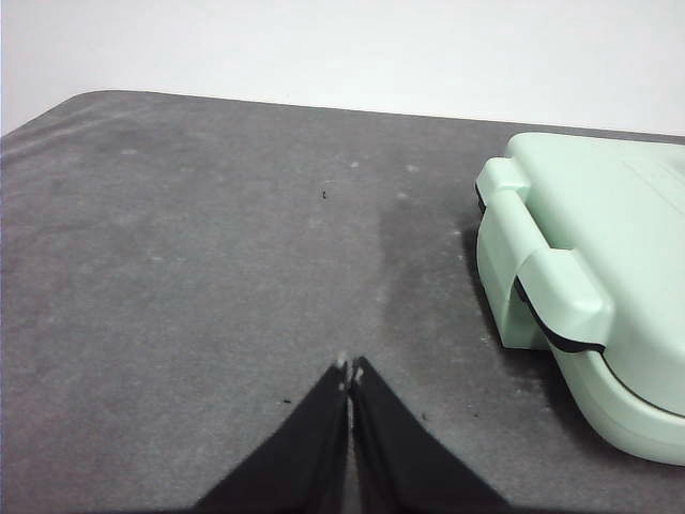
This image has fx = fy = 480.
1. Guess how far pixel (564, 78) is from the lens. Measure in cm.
About 66.4 cm.
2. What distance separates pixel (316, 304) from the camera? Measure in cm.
Maybe 32.5 cm.
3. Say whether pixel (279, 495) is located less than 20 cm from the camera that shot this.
yes
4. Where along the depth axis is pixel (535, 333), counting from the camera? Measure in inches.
The depth is 11.2 in.
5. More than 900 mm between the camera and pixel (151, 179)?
no
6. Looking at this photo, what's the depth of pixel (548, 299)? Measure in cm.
Estimated at 23.0 cm.
